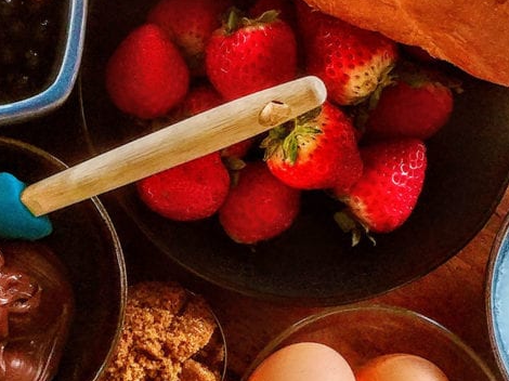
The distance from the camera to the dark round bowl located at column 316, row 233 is 25.2 in.
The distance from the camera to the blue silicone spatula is 21.0 in.
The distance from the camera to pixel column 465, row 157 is 24.9 in.
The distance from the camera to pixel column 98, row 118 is 24.2 in.
